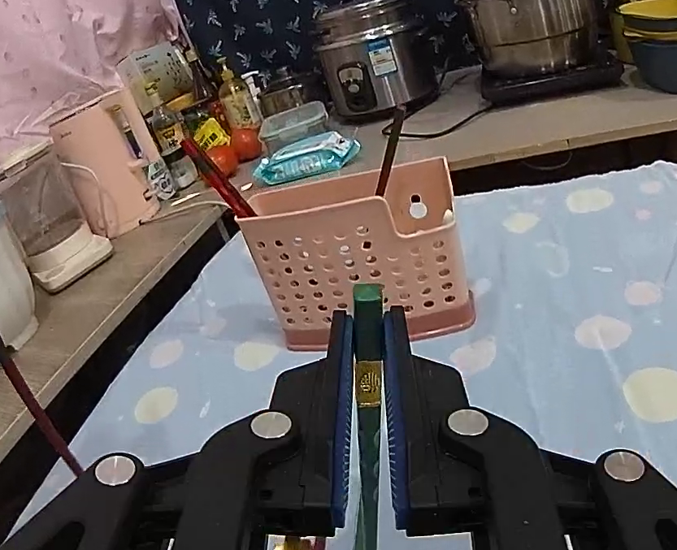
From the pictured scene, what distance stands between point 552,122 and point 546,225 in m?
0.30

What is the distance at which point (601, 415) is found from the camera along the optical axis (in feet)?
1.02

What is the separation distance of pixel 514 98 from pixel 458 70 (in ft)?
1.52

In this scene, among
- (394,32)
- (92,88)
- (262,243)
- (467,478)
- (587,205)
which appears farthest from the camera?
(92,88)

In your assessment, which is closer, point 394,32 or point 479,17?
point 479,17

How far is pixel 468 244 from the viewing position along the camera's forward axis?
22.19 inches

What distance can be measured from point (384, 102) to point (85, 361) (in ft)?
2.55

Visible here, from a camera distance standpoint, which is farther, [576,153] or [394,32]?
[394,32]

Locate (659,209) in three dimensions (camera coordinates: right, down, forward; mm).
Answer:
(365, -64, 488)

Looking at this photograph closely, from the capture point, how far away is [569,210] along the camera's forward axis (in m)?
0.55

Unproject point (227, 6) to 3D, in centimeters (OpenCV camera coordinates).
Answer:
(-33.3, -76.0, 127.7)

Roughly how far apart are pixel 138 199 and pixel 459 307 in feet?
2.19

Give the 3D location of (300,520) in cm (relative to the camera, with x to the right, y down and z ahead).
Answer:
(-0.6, 3.8, 7.1)

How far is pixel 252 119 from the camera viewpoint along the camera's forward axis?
124.9 cm

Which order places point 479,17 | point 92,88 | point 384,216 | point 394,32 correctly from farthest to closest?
point 92,88 → point 394,32 → point 479,17 → point 384,216

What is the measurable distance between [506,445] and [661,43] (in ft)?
2.75

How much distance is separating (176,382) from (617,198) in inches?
21.43

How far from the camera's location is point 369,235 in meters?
0.41

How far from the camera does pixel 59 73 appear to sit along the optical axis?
3.052 feet

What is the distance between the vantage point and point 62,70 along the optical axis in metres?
0.94

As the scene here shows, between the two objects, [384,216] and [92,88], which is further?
[92,88]

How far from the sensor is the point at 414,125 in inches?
37.35

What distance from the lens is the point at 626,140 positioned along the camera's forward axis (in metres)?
0.67
